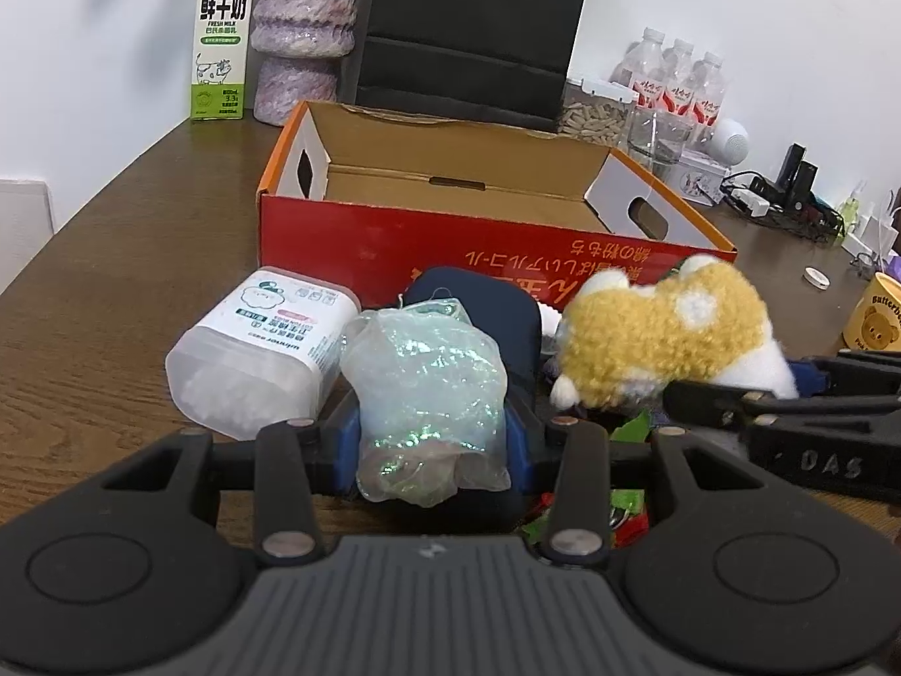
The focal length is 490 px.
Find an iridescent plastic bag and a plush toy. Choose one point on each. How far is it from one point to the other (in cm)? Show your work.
Iridescent plastic bag: pixel (429, 378), depth ~ 13.0 cm
Plush toy: pixel (699, 325), depth ~ 18.5 cm
Difference in the image plane ~ 11.4 cm
Depth difference = 18.5 - 13.0 = 5.5 cm
Total distance = sqrt(difference in the image plane**2 + depth difference**2) = sqrt(11.4**2 + 5.5**2) = 12.7 cm
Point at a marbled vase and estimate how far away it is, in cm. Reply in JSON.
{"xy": [304, 13], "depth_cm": 49.2}
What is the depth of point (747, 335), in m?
0.179
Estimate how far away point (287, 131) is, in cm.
33.6
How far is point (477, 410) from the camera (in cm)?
12.7
